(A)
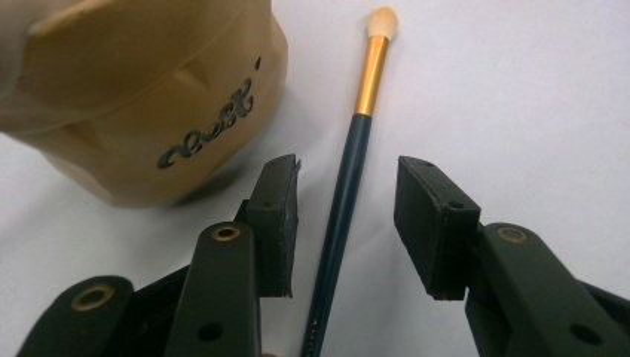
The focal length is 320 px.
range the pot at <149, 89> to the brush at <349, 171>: 7.0cm
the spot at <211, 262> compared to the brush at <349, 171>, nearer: The spot at <211, 262>
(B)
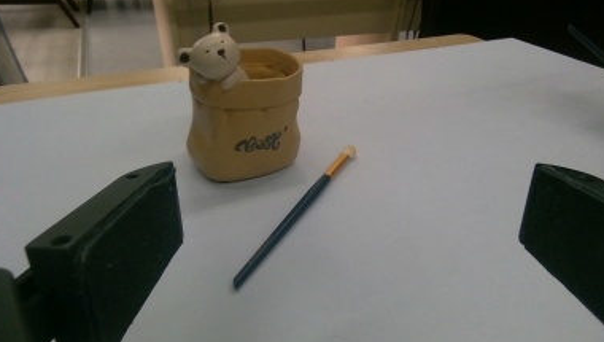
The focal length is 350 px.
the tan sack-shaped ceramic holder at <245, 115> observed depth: 22.3cm
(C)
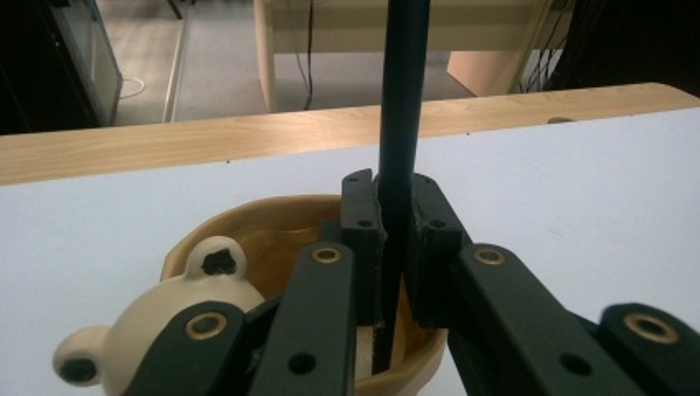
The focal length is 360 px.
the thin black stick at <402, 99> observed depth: 7.9cm
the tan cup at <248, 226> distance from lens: 11.3cm
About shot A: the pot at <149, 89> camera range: 6.5cm
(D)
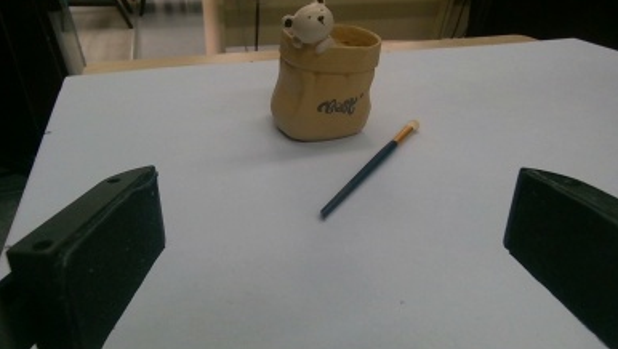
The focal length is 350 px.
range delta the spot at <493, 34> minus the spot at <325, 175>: 120.8cm
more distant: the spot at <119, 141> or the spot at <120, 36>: The spot at <120, 36>
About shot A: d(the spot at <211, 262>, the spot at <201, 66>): 4.2cm
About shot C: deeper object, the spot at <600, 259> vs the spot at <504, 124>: The spot at <504, 124>
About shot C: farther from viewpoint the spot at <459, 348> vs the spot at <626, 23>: The spot at <626, 23>
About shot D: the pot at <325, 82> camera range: 25.5cm
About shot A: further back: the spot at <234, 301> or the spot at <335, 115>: The spot at <335, 115>
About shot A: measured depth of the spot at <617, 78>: 12.9cm
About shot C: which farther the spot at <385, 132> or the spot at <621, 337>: The spot at <385, 132>
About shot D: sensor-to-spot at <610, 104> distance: 40.1cm
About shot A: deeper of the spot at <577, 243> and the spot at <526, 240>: The spot at <577, 243>
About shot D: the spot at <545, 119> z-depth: 35.9cm
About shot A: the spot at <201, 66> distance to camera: 7.0cm
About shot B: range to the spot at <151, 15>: 313.9cm
